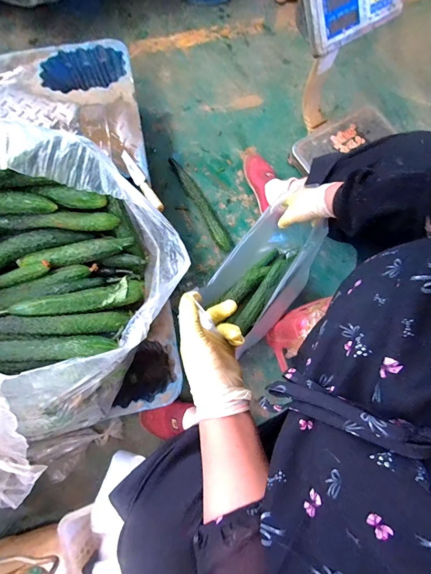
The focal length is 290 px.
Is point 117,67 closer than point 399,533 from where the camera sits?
No

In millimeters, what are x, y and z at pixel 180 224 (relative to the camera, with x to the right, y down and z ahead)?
(-101, -183, 875)

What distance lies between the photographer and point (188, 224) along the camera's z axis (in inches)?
34.84

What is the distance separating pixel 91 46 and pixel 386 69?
102.9 cm

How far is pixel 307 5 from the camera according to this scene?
60.4 centimetres

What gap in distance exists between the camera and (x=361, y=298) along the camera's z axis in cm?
23.4

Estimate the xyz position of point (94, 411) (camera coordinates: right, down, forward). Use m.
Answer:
(-0.223, 0.233, 0.541)

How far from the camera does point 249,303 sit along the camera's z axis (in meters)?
0.71

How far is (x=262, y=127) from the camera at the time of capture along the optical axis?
0.96 metres

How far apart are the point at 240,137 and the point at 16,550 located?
1.16 meters

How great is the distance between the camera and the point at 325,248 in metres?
0.85

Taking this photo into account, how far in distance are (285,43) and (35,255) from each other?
3.608ft

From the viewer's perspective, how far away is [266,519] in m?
0.19

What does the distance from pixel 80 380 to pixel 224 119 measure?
2.948ft

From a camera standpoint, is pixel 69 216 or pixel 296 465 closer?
pixel 296 465

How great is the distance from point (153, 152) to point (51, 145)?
0.46m

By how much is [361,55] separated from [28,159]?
3.946 feet

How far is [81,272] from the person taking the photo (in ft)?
1.88

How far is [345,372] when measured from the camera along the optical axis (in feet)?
0.71

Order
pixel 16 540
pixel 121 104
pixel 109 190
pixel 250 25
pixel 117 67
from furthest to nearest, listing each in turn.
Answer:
pixel 250 25, pixel 117 67, pixel 121 104, pixel 16 540, pixel 109 190

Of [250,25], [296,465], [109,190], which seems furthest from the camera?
[250,25]

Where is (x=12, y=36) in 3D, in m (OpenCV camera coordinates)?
(-0.691, -0.855, 1.047)

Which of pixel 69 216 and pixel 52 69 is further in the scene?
pixel 52 69
